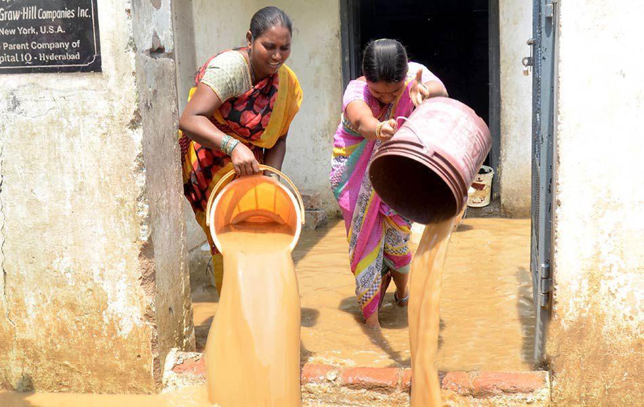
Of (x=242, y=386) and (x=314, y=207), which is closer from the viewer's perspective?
(x=242, y=386)

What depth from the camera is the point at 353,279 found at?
4676 mm

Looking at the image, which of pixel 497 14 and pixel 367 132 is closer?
pixel 367 132

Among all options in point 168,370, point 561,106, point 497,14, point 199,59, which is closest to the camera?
point 561,106

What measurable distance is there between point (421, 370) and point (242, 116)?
4.85ft

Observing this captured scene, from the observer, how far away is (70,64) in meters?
2.76

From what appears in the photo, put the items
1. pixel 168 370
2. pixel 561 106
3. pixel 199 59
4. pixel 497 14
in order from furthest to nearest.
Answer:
pixel 497 14, pixel 199 59, pixel 168 370, pixel 561 106

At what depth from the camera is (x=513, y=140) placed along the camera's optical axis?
624cm

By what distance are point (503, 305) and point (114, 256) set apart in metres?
2.23

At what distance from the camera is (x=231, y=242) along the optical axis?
297 centimetres

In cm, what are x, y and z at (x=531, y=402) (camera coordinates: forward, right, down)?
(267, 81, 77)

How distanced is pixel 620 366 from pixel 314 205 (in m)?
4.11

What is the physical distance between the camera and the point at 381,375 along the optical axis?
2.79m

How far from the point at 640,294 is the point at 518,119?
385 cm

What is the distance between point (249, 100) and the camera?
129 inches

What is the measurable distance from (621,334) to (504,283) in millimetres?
1791

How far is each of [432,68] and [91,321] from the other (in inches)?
311

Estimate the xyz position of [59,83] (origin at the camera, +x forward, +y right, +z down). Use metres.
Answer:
(2.78, -1.06, -0.48)

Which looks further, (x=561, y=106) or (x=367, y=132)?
(x=367, y=132)

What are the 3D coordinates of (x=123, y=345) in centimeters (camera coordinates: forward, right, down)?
(293, -84, 60)

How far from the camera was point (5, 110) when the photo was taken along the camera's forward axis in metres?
2.84

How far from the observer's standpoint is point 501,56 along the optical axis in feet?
20.2

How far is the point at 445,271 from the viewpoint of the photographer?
15.6ft
